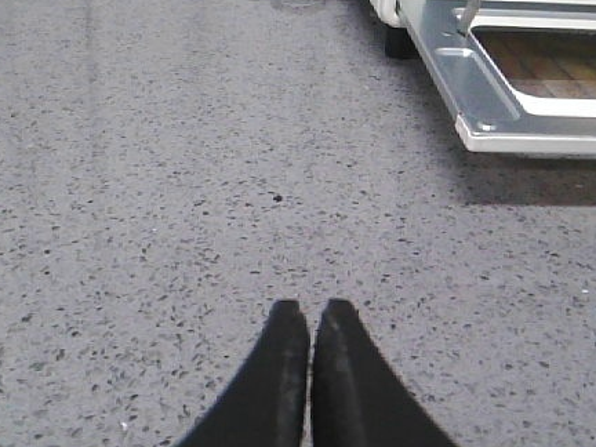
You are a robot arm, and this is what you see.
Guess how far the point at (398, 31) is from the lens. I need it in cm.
Around 39.2 centimeters
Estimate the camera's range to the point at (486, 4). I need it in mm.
Around 373 millimeters
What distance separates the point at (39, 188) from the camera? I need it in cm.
Around 27.3 centimeters
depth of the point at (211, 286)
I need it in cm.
Around 23.0 centimeters
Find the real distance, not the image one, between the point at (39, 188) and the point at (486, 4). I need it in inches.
Around 10.1 inches
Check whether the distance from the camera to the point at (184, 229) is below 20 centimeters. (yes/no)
No
